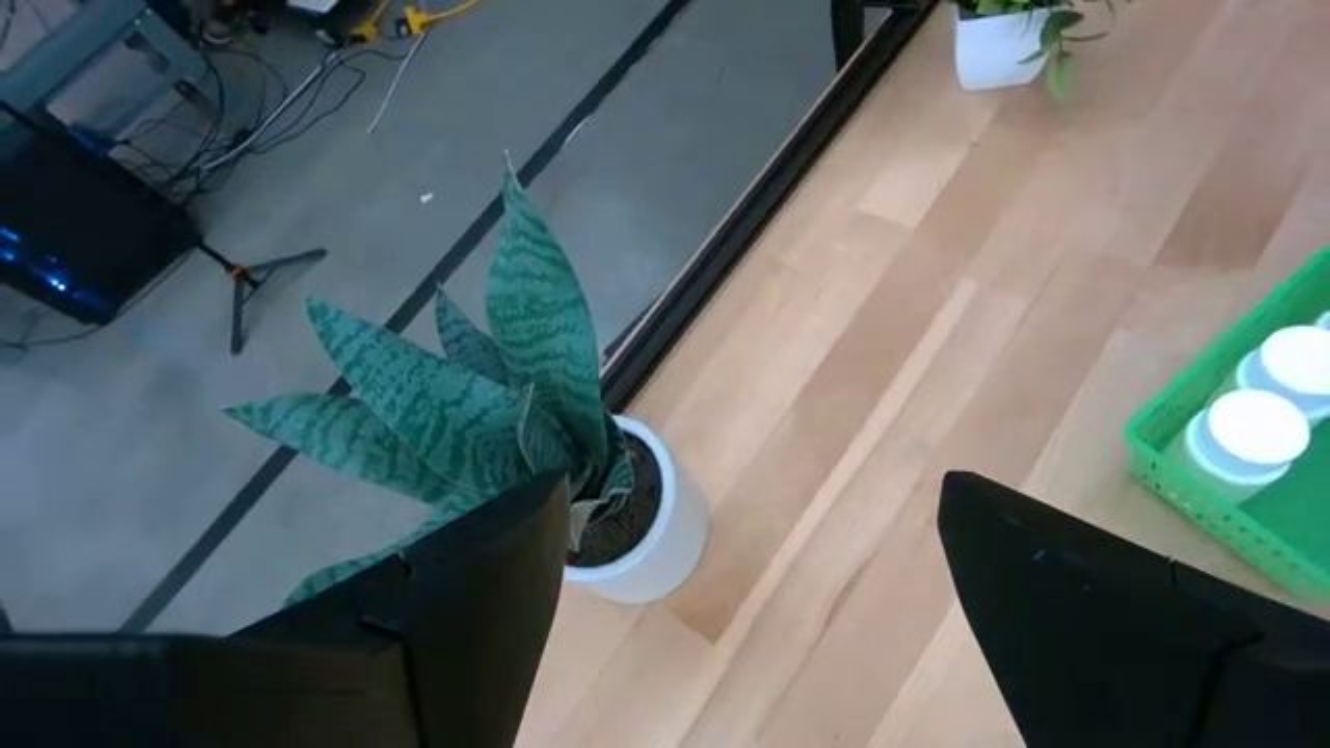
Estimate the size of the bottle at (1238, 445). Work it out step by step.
True span ≈ 4.9 cm
Endpoints: (1205, 484), (1281, 396)
Apparent span = √((1281 - 1205)² + (484 - 396)²) = 116 px
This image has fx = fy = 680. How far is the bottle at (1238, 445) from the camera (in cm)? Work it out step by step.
Distance from the camera = focal length · true span / apparent span = 680 · 4.9 / 116 = 28.7 cm
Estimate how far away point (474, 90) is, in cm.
230.4
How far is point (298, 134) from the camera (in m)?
2.495
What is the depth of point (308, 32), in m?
2.843
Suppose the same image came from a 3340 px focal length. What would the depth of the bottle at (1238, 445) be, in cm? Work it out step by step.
Distance from the camera = focal length · true span / apparent span = 3340 · 4.9 / 116 = 141.1 cm
